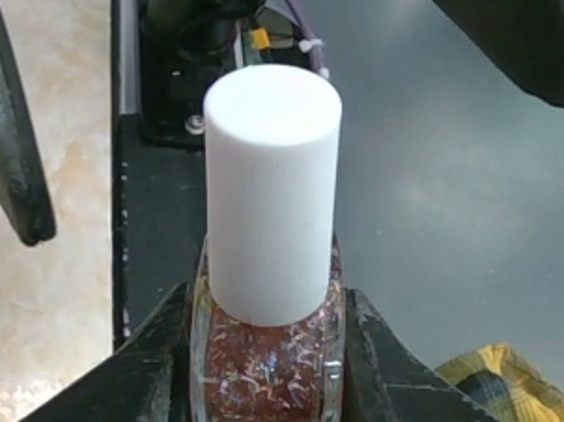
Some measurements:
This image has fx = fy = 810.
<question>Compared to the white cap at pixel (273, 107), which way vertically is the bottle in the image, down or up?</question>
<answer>down</answer>
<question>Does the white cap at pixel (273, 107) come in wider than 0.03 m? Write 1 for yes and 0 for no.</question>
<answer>0</answer>
